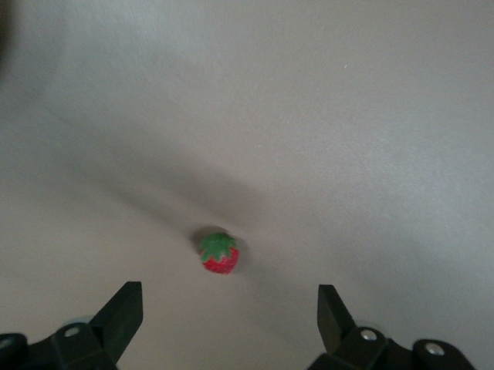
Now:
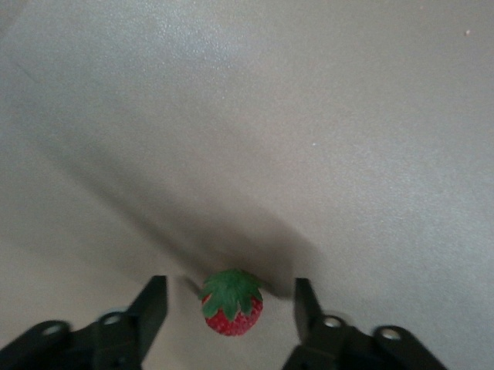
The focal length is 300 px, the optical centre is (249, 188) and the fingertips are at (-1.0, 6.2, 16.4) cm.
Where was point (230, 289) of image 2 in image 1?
[216, 245]
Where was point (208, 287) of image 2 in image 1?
[202, 246]
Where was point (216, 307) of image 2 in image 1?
[208, 256]
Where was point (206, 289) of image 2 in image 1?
[200, 246]
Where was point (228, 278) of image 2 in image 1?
[214, 238]
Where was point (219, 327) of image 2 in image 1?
[212, 268]
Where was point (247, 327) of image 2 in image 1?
[231, 266]
